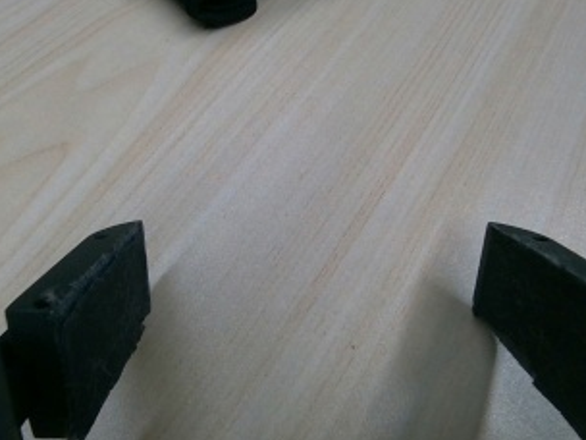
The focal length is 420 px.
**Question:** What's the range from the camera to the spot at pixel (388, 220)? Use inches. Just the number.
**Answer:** 4.6

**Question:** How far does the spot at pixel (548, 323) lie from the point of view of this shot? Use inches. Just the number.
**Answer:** 3.0

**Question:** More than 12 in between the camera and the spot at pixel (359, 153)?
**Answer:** no

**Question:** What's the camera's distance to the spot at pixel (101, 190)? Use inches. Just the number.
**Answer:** 4.6

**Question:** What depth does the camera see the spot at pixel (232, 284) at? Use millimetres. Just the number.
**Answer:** 106

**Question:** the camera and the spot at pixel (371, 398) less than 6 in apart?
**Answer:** yes

